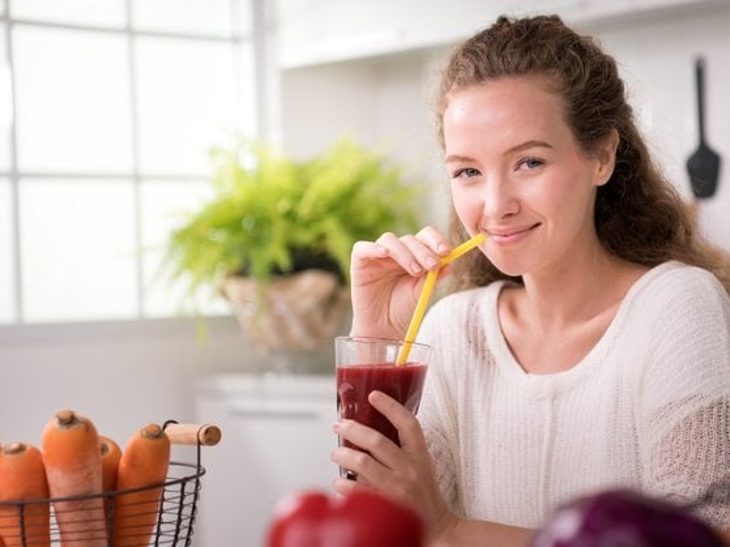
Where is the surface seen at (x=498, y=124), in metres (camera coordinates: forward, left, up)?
(1.69, -0.19, 0.21)

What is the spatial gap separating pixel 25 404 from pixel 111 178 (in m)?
0.83

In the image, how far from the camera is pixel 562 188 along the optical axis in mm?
1678

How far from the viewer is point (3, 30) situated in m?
3.73

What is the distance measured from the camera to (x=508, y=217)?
1673 millimetres

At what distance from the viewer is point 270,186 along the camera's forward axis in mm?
3791

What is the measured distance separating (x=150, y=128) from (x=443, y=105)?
96.0 inches

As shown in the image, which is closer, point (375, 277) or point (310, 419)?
point (375, 277)

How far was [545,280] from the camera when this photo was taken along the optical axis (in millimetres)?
1865

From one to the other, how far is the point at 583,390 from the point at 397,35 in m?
2.28

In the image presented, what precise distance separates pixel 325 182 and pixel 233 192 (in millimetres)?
367

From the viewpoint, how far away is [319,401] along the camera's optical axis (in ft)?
11.9

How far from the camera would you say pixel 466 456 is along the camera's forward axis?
190 cm

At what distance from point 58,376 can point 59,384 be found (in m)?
0.02

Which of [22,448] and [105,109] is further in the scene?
[105,109]

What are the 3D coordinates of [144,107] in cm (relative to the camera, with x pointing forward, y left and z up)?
(410, 75, 57)

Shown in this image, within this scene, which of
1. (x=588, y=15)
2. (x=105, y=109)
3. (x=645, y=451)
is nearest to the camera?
(x=645, y=451)

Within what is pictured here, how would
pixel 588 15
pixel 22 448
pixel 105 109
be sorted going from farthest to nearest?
pixel 105 109
pixel 588 15
pixel 22 448

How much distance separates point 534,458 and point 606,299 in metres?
0.27

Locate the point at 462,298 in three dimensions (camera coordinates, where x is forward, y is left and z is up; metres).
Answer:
(2.00, -0.16, -0.04)

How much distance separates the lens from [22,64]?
3.78m

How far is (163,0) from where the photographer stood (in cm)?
416
